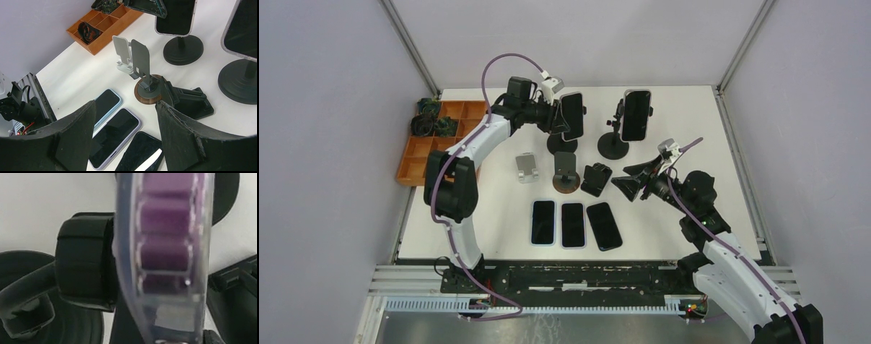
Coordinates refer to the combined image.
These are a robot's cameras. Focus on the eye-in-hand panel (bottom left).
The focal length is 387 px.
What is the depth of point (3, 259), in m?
0.265
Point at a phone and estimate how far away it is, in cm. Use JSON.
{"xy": [169, 182], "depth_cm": 6.7}
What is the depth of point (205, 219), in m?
0.070
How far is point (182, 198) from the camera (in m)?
0.067
